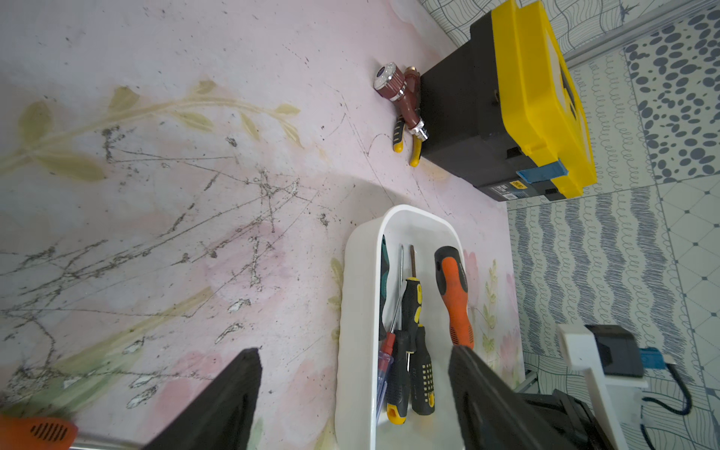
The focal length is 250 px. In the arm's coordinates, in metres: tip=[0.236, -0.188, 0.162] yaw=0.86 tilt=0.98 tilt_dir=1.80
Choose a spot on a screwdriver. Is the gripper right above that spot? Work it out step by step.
Screwdriver: at (451, 280)
Where the gripper would land: (234, 326)
Offset right in the image ≈ 0.187 m
Offset up in the image ≈ 0.036 m
Image right, in the arm's axes = (cos(yaw), sin(yaw)) = (cos(0.86), sin(0.86)) = (0.652, 0.758)
Image up, in the arm's axes = (-sin(yaw), cos(yaw)) = (-0.758, 0.652)
Move = offset right × image right + offset up × image up = 0.187 × (0.652, 0.758) + 0.036 × (-0.758, 0.652) = (0.095, 0.165) m
Goal = tip + move = (0.236, -0.188) + (0.095, 0.165) = (0.331, -0.023) m
Length of the move = √(0.095² + 0.165²) = 0.190 m
Lined up (within 0.02 m)? 0.190 ≥ 0.02, so no
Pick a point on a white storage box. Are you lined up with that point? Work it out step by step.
White storage box: at (408, 225)
Where the gripper would land: (234, 326)
Offset right in the image ≈ 0.188 m
Offset up in the image ≈ 0.101 m
Image right, in the arm's axes = (cos(yaw), sin(yaw)) = (cos(0.86), sin(0.86)) = (0.652, 0.758)
Image up, in the arm's axes = (-sin(yaw), cos(yaw)) = (-0.758, 0.652)
Move = offset right × image right + offset up × image up = 0.188 × (0.652, 0.758) + 0.101 × (-0.758, 0.652) = (0.046, 0.208) m
Goal = tip + move = (0.236, -0.188) + (0.046, 0.208) = (0.282, 0.020) m
Length of the move = √(0.046² + 0.208²) = 0.213 m
Lined up (within 0.02 m)? 0.213 ≥ 0.02, so no
